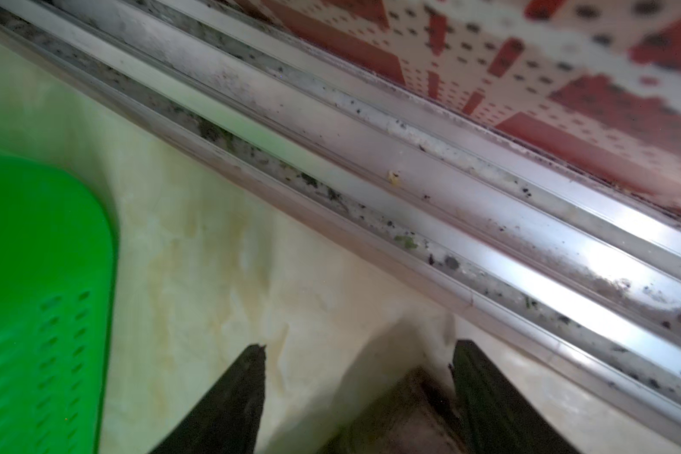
(1) To aim at the green basket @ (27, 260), where should the TCP go, across and up or down? Use a full sentence.
Solution: To line the gripper up with the green basket, it should move 104 millimeters left and 32 millimeters up.
(2) Report the distance the green basket lies ahead of the fingertips along the gripper's heading. Use a full sentence.
Solution: The approach-axis offset between the TCP and the green basket is 11 millimeters.
